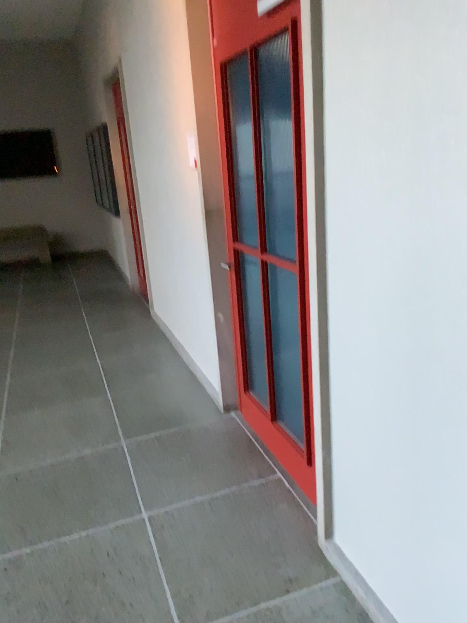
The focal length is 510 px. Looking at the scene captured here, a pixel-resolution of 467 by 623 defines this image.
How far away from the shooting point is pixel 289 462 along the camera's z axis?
7.41 feet

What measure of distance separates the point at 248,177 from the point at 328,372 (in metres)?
1.26

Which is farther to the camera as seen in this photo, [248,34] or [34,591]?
[248,34]

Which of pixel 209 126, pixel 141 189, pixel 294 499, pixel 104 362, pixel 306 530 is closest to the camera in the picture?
pixel 306 530

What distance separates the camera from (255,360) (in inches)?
108

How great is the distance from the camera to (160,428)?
3.05 meters

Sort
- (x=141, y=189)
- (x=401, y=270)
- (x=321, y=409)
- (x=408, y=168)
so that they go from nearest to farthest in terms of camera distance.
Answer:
(x=408, y=168)
(x=401, y=270)
(x=321, y=409)
(x=141, y=189)

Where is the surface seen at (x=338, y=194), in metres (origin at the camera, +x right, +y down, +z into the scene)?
(0.33, -0.34, 1.59)

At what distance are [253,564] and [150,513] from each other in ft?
1.84

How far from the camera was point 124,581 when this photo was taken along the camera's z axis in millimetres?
1989

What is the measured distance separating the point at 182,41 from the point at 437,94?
7.14 feet

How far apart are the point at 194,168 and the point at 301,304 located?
1.36m

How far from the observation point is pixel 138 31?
3.87 m

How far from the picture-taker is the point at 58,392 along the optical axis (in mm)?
3611

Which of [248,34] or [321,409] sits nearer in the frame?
[321,409]

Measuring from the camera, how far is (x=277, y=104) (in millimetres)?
3492

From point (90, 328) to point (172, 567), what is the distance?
3.16 metres

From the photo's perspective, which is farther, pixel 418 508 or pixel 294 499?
pixel 294 499

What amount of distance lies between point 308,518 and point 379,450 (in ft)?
2.41

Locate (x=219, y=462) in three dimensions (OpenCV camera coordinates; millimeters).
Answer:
(-70, 821, 2682)

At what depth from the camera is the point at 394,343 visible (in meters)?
1.45

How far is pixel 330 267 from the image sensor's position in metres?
1.72

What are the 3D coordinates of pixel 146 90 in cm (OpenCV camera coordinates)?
(-66, -164, 393)
